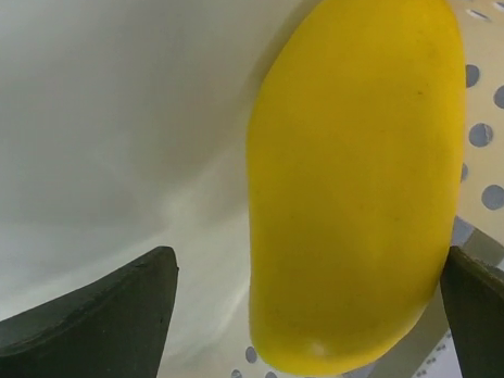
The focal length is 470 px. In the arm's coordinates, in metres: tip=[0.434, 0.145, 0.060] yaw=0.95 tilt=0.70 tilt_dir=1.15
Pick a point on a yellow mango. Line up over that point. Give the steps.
Yellow mango: at (357, 116)
Spot straight below the gripper: (307, 253)
Error right in the image ≈ 0.017 m
Error up in the image ≈ 0.044 m
Image right, in the arm's axes = (cos(yaw), sin(yaw)) = (cos(0.95), sin(0.95)) = (0.582, 0.813)
Image up, in the arm's axes = (-sin(yaw), cos(yaw)) = (-0.813, 0.582)
Move = error right * image right + error up * image up = 0.017 * (0.582, 0.813) + 0.044 * (-0.813, 0.582) = (-0.026, 0.039) m
Goal = tip + move = (0.434, 0.145) + (-0.026, 0.039) = (0.408, 0.184) m
Distance to move = sqrt((-0.026)^2 + 0.039^2) = 0.047 m
Lined up before moving (within 0.02 m)? 0.047 >= 0.02, so no
